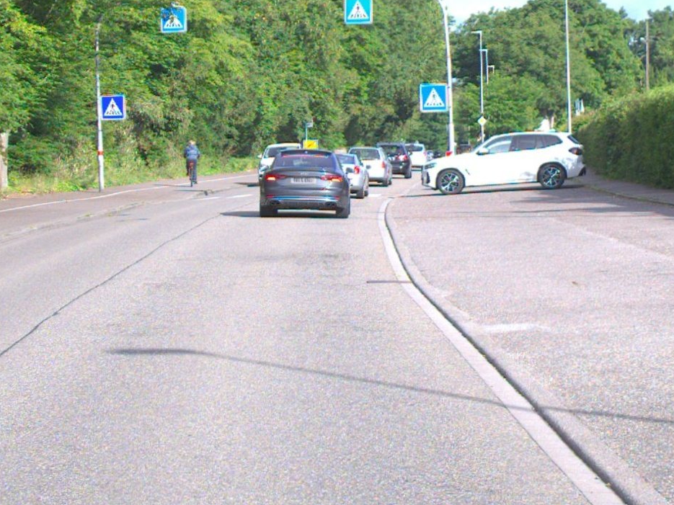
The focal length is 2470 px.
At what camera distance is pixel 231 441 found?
42.1 feet

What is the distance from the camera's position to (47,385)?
52.1 feet

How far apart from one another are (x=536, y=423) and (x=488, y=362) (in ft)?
11.8

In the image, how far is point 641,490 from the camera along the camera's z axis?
36.1 feet

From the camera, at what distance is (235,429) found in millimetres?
13471

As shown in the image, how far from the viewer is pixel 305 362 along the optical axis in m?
17.1

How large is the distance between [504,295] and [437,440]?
1155 centimetres

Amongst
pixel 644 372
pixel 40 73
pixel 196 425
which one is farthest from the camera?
pixel 40 73

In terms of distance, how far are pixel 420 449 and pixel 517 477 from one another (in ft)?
3.78

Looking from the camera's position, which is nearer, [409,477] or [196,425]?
[409,477]

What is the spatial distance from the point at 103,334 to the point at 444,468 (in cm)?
872

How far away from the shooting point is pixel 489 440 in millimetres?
12822

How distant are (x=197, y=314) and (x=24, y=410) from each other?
25.4ft

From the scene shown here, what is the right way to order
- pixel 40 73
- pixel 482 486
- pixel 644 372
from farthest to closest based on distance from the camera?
pixel 40 73, pixel 644 372, pixel 482 486

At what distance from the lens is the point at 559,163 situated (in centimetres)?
7004

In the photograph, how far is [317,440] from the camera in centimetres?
1277

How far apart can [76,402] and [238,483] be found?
3.68 meters

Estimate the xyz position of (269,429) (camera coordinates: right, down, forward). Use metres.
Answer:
(-0.37, 0.95, 13.38)

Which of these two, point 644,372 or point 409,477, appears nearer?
point 409,477

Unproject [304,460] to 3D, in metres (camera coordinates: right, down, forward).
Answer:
(-0.16, 1.01, 12.05)

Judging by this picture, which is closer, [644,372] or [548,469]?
[548,469]

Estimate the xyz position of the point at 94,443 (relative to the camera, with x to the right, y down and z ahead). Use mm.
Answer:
(-1258, 982, 12781)

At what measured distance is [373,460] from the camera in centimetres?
1207
